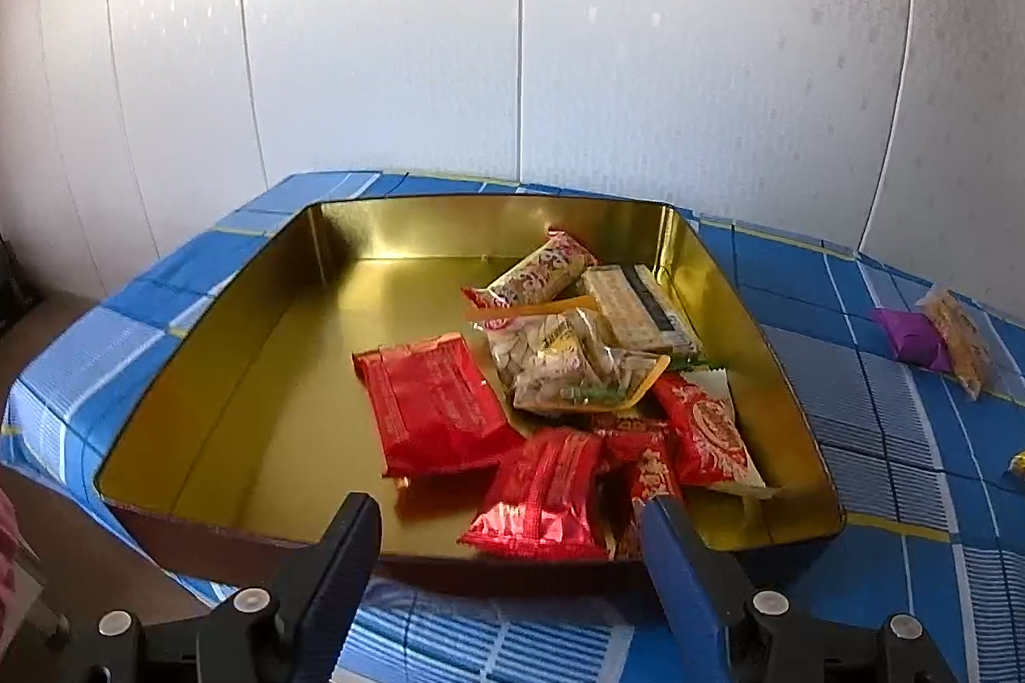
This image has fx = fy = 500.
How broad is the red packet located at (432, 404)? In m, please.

0.053

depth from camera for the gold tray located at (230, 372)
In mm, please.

250

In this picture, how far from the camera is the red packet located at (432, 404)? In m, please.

0.218

